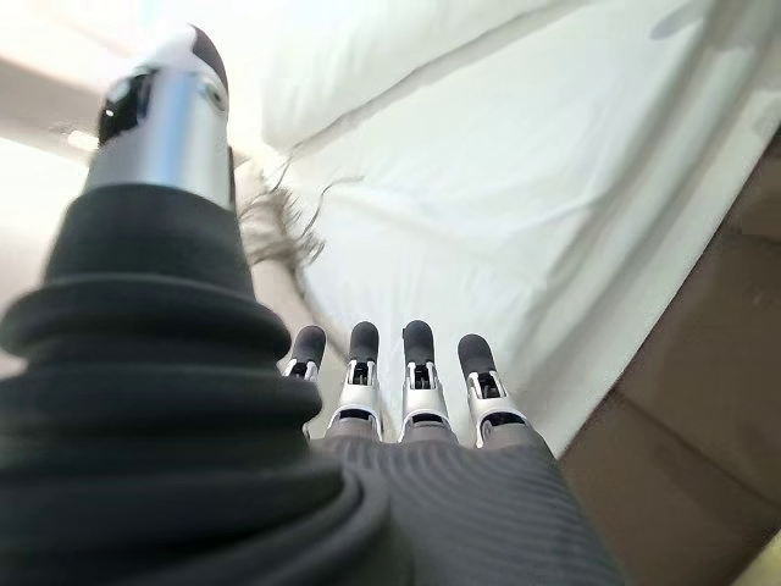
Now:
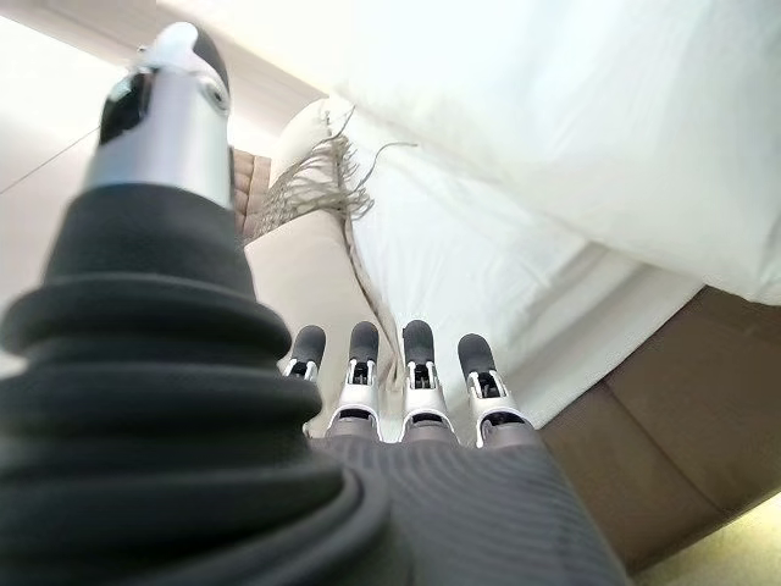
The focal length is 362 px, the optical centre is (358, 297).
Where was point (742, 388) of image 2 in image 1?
[763, 361]
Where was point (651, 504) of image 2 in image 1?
[703, 512]
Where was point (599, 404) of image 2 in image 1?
[616, 411]
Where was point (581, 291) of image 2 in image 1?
[577, 288]
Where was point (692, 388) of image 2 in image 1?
[711, 372]
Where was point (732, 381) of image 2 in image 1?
[751, 355]
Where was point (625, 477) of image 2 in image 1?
[668, 488]
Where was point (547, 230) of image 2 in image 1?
[530, 229]
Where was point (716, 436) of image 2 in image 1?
[753, 418]
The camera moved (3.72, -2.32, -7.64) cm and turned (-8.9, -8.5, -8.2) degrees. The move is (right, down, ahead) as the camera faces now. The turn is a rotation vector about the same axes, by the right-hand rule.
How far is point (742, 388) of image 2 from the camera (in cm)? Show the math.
Same point in image 1: (763, 361)
Lens distortion: too large to triangulate
Depth by eye ~ 37.5 cm
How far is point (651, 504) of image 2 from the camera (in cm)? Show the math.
Same point in image 1: (703, 512)
Lens distortion: too large to triangulate
Depth by eye ~ 42.7 cm
